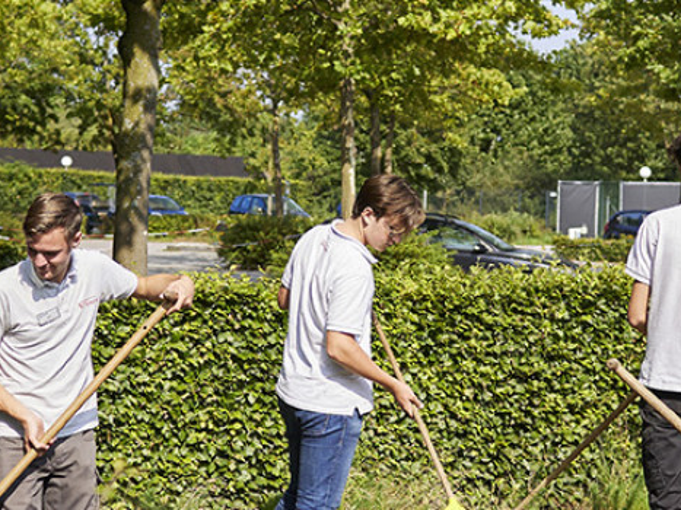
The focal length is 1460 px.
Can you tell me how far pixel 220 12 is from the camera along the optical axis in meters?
15.0

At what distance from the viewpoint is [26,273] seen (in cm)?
420

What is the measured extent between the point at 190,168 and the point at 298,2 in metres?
48.8

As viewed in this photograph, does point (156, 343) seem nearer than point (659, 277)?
No

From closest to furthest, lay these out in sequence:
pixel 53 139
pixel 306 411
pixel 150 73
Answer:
pixel 306 411, pixel 150 73, pixel 53 139

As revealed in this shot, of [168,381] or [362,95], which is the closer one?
[168,381]

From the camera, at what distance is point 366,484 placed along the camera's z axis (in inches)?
253

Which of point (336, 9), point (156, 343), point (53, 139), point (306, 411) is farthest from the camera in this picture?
point (53, 139)

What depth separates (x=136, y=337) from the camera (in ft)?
15.3

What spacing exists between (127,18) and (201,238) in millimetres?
26069

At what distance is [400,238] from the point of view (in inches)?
167

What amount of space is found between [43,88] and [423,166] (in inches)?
457

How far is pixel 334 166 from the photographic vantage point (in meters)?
47.8

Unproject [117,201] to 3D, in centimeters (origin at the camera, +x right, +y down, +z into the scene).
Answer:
(-162, -39, 1067)

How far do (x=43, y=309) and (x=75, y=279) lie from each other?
160mm

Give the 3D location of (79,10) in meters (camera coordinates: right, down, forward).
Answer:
(-3.97, -3.72, 22.35)

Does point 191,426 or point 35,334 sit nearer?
point 35,334

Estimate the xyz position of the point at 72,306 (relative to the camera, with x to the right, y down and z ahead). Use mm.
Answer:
(-783, 151, 4290)

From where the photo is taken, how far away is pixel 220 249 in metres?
22.3

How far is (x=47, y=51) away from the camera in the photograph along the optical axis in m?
29.7

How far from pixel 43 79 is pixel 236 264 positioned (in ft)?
46.1

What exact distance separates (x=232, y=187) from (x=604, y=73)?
1494 cm

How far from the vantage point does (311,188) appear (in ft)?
159
